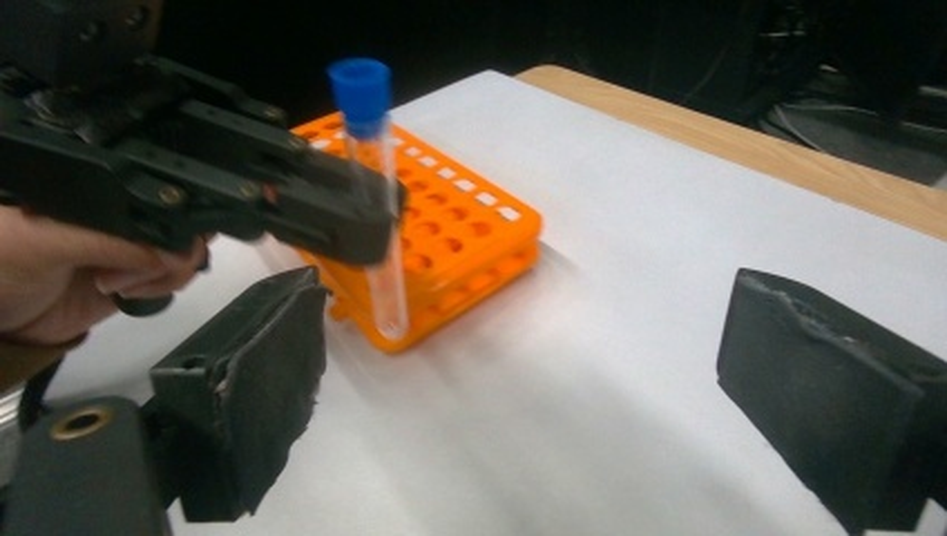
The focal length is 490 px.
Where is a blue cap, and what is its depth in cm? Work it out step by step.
Position in the image: (360, 74)
Endpoints: (359, 59), (359, 123)
Size in the image = 123 - 59 = 64 px
Physical size ≈ 1.9 cm
Distance from the camera = focal length × physical size / size in the image = 490 × 1.9 / 64 = 14.5 cm
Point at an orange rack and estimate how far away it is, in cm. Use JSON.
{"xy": [472, 228], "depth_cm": 29.9}
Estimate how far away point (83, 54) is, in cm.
15.7
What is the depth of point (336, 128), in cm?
41.4
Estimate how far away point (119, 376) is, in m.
0.30
